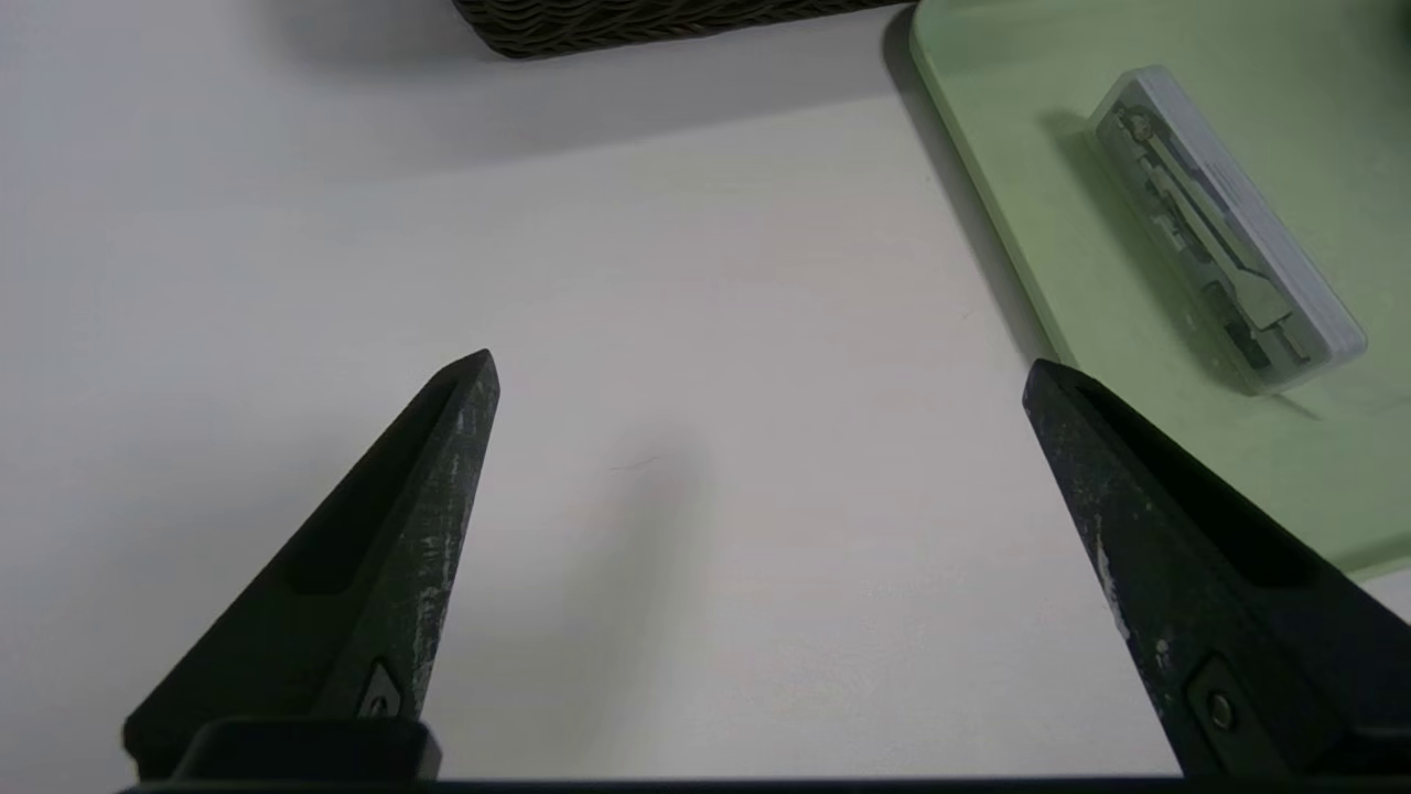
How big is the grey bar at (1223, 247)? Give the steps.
Actual size: about 12.3 cm
Opposite edges: (1109, 93), (1316, 371)
Size in pixels = sqrt((1316 - 1109)^2 + (371 - 93)^2) = 347 px
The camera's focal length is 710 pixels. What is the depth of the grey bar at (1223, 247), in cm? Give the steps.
Depth = focal length * actual size / size in pixels = 710 * 12.3 / 347 = 25.2 cm
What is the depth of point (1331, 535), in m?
0.227
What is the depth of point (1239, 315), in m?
0.243
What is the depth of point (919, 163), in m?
0.282
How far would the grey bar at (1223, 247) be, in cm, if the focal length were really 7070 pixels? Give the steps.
Depth = focal length * actual size / size in pixels = 7070 * 12.3 / 347 = 250.6 cm
